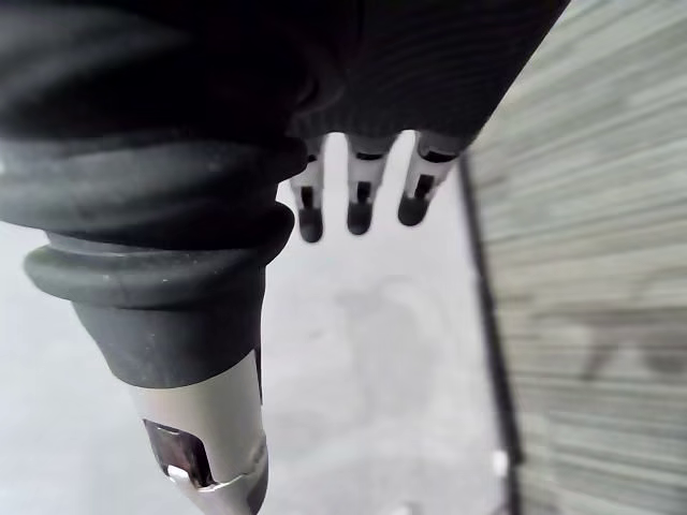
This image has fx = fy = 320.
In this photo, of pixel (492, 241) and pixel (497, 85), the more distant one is pixel (492, 241).
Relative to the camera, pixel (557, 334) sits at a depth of 21.1 in.
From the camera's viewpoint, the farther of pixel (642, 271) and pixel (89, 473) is pixel (642, 271).
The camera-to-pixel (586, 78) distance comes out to 20.0 in.
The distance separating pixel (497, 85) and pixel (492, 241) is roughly 24.0 in.
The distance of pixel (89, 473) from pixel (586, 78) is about 30.8 in.
